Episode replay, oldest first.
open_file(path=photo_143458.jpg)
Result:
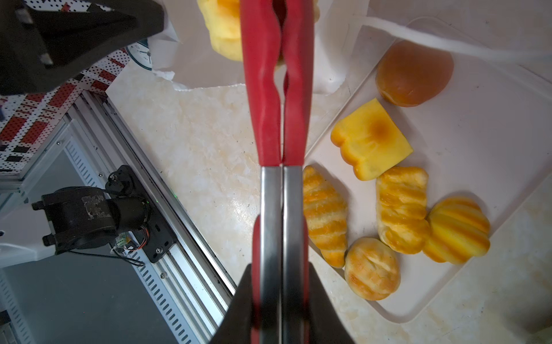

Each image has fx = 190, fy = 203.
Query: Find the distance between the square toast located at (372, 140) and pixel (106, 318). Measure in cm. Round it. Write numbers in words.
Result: Sixty-two centimetres
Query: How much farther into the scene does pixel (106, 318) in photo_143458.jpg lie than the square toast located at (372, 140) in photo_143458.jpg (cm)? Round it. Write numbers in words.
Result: Fourteen centimetres
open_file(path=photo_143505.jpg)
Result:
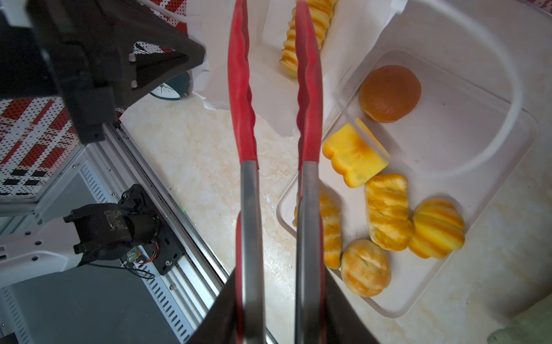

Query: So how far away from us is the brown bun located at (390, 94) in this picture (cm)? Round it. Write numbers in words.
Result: Thirty-two centimetres
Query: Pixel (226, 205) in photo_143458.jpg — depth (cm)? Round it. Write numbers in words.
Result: Thirty-seven centimetres
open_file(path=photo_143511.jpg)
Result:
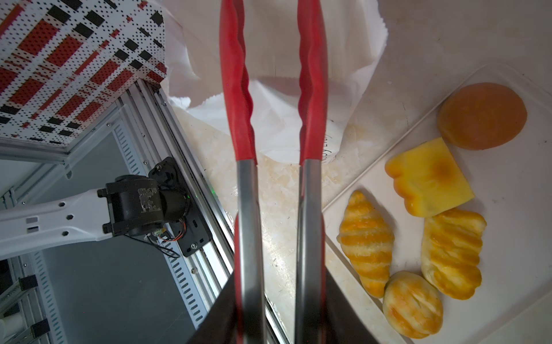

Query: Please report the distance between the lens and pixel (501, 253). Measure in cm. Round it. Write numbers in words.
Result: Twenty-eight centimetres
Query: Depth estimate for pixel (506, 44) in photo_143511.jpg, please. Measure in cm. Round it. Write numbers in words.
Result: Thirty-one centimetres
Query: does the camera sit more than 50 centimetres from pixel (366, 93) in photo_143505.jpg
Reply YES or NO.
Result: NO
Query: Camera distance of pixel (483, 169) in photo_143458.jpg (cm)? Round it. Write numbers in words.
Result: Twenty-eight centimetres
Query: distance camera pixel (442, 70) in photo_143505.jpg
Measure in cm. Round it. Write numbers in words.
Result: Thirty-five centimetres
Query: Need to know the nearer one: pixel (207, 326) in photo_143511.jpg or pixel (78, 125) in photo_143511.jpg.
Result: Pixel (207, 326) in photo_143511.jpg
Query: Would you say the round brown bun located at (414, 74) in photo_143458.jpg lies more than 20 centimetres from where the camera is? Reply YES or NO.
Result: YES
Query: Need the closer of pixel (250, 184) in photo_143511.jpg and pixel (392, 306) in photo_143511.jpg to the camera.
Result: Pixel (250, 184) in photo_143511.jpg
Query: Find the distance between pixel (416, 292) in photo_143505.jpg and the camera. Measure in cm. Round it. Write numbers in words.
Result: Thirty-two centimetres
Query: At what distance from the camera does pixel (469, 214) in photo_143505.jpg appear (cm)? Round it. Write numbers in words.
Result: Thirty-two centimetres
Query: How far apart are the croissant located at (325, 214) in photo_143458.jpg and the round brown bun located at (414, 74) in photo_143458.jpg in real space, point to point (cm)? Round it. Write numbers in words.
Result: Twenty-two centimetres
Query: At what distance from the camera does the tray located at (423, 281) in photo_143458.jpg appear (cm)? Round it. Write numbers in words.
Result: Twenty-nine centimetres
